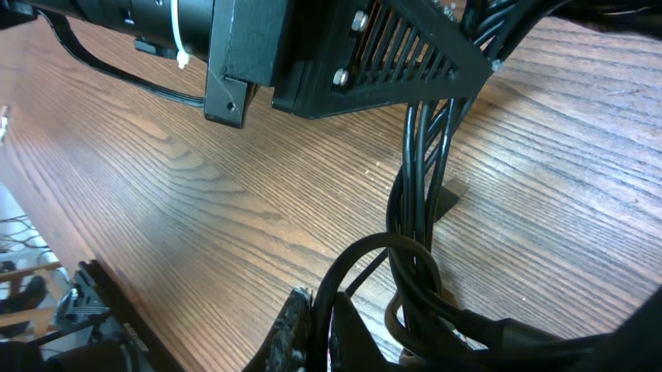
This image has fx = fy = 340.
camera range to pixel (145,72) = 414 mm.
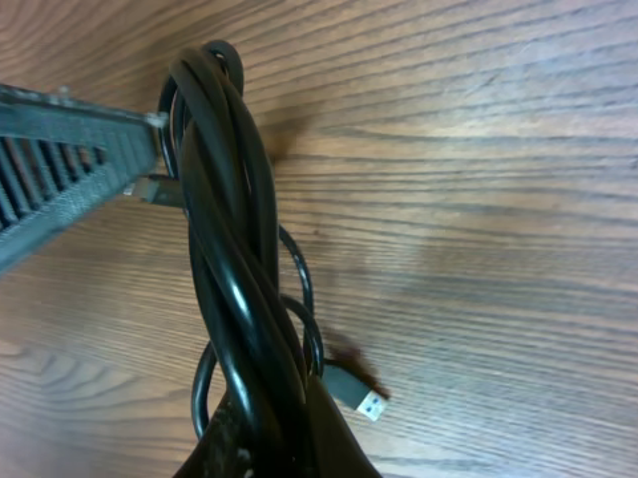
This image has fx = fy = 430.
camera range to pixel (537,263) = 192 mm.
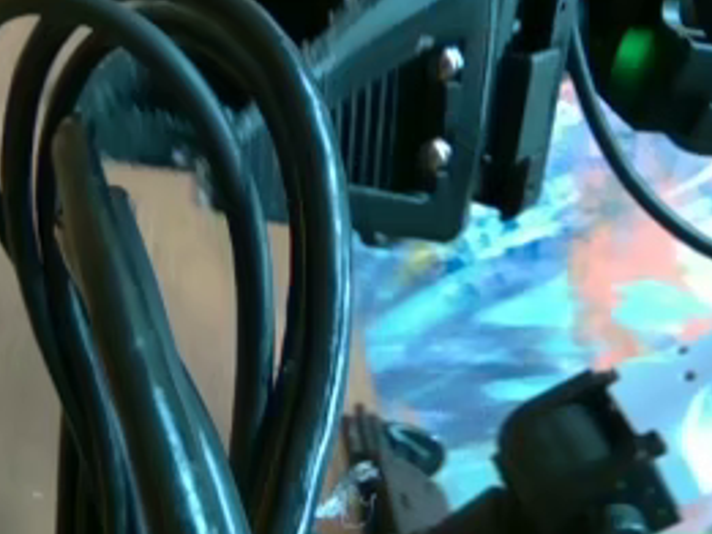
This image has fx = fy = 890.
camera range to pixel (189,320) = 559 mm.
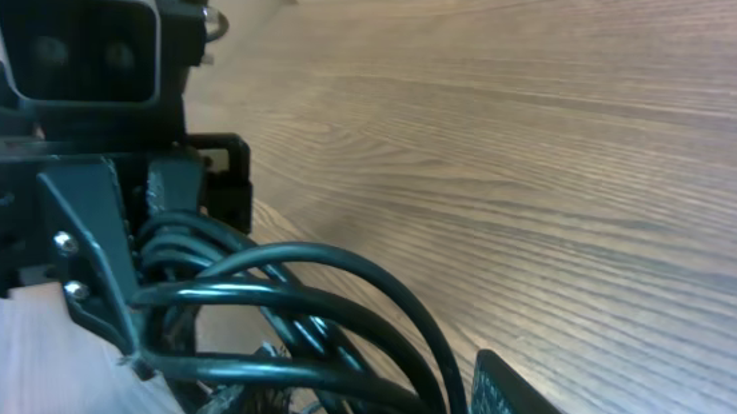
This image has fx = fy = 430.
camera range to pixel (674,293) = 235 mm.
